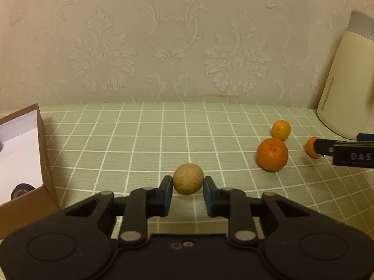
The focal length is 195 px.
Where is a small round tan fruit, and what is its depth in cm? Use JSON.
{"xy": [188, 177], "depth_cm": 14.5}
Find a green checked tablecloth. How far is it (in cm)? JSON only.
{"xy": [141, 140], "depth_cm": 27.2}
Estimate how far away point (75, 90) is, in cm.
35.1
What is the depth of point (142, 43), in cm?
31.8
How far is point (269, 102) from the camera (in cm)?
41.3
